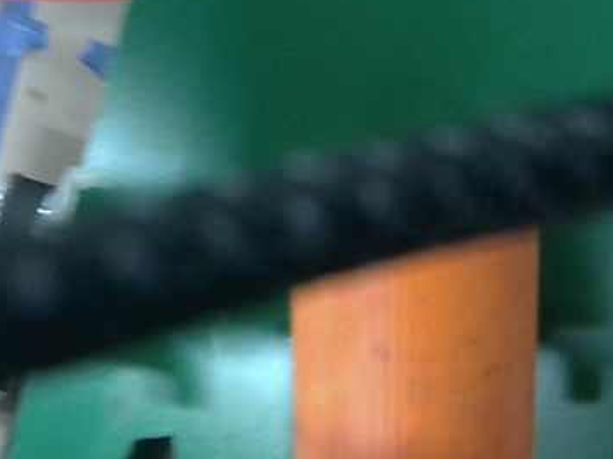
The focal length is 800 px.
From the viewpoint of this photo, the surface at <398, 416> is 14 cm away.
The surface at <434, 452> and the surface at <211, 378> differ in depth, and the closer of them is the surface at <434, 452>.
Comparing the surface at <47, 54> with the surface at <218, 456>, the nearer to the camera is the surface at <218, 456>.
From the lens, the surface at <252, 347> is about 17 cm away.
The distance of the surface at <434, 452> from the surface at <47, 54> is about 16 cm.
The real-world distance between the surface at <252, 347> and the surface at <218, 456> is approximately 3 cm.
